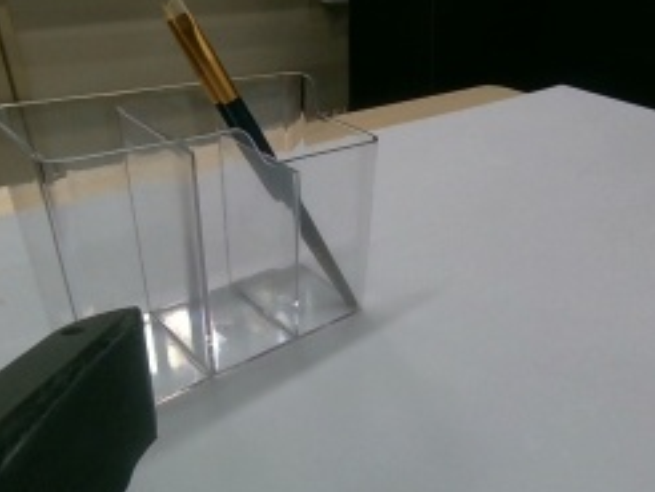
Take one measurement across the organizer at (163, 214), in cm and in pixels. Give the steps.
Physical size ≈ 11.6 cm
Edges: (177, 87), (210, 375)
Apparent size = √((210 - 177)² + (375 - 87)²) = 290 px
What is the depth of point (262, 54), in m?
1.75
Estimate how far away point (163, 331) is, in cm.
20.7
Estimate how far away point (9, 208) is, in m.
0.39
